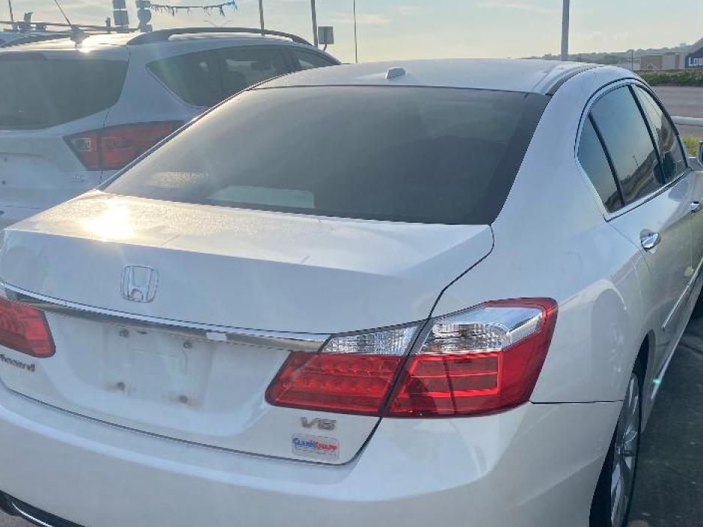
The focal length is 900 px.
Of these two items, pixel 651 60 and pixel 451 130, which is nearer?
pixel 451 130

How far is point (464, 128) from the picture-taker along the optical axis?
3014mm

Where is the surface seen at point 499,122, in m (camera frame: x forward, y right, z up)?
(3.00, 0.49, 0.47)

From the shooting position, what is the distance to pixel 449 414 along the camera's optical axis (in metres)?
2.06

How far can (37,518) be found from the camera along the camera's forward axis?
102 inches

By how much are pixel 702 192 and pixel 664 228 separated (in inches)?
52.1

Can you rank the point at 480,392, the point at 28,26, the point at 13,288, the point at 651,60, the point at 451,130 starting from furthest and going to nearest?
the point at 651,60, the point at 28,26, the point at 451,130, the point at 13,288, the point at 480,392

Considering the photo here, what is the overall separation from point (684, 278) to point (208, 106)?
3.52m

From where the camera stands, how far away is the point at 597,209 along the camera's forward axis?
2.86 meters

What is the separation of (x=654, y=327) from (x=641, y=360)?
0.72ft

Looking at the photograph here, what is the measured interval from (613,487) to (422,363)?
118 cm

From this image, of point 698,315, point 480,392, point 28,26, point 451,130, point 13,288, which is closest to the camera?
point 480,392

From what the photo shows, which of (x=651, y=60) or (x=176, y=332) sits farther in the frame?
(x=651, y=60)

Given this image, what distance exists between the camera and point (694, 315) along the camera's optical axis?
219 inches

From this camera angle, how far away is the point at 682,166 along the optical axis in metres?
4.48

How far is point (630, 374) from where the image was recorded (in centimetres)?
280

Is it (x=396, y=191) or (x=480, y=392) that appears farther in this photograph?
(x=396, y=191)

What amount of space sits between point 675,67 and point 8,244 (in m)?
58.5

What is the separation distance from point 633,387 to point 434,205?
3.38 ft

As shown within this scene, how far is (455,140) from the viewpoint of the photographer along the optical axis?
9.71 ft

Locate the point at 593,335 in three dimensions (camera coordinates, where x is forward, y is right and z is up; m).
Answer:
(2.46, 0.67, -0.20)

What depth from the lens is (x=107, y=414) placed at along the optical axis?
7.73 feet

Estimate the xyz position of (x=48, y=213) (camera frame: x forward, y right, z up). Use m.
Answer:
(2.80, -0.92, 0.15)
